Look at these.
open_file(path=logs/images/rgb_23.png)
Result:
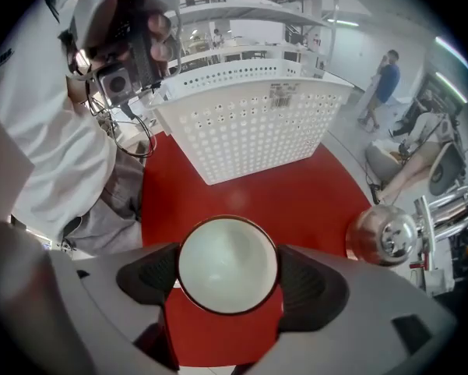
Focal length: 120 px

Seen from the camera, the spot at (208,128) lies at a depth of 161 millimeters.
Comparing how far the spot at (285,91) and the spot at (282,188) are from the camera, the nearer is the spot at (285,91).
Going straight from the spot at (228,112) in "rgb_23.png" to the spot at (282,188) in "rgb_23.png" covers 218 millimeters.
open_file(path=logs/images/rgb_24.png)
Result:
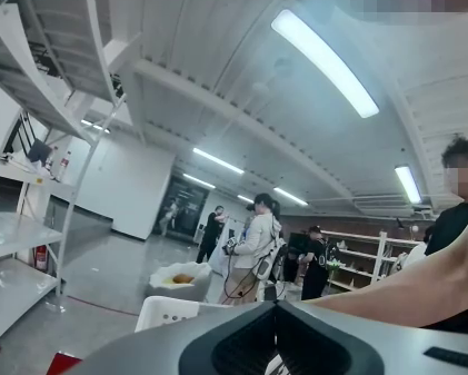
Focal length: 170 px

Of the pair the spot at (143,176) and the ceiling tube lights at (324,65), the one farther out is the spot at (143,176).
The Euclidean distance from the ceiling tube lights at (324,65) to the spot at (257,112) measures 1587 millimeters.
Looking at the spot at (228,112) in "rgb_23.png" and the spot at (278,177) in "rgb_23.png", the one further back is the spot at (278,177) in "rgb_23.png".
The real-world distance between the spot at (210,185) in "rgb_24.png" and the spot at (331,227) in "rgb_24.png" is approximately 4116 millimeters.
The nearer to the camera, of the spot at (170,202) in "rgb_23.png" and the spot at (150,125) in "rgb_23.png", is the spot at (170,202) in "rgb_23.png".
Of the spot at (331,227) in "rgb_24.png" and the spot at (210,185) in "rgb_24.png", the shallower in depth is the spot at (331,227) in "rgb_24.png".
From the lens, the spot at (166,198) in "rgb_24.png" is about 5548 millimeters away.
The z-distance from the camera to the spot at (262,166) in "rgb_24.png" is 4478 millimeters.
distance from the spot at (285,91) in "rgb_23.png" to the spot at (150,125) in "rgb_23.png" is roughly 2340 millimeters
